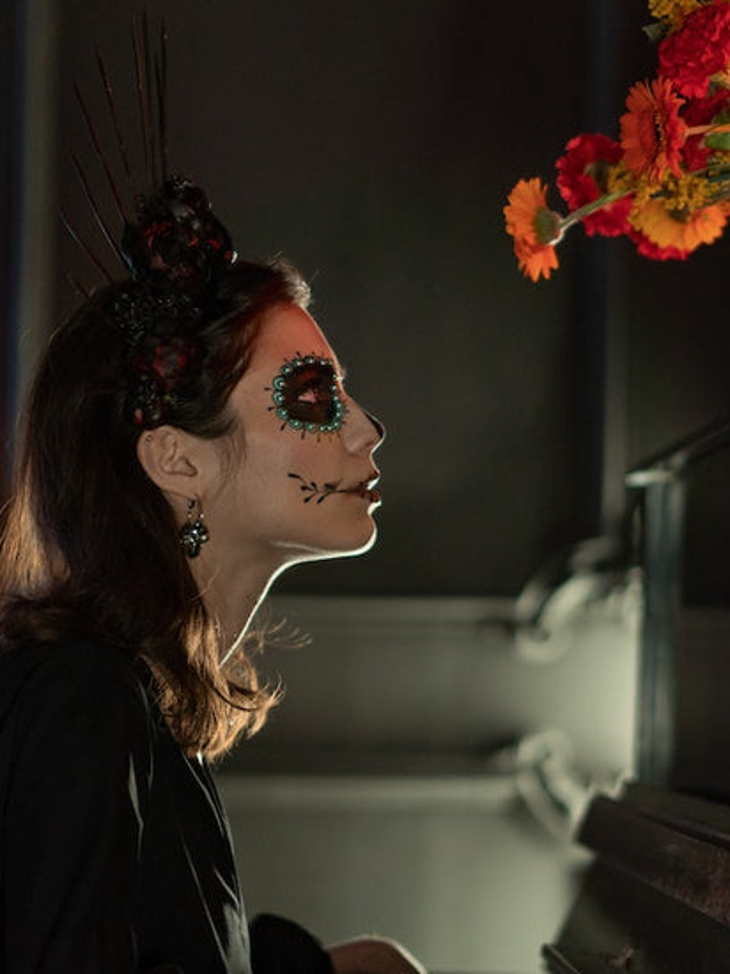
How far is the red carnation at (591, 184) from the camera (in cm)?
171.9
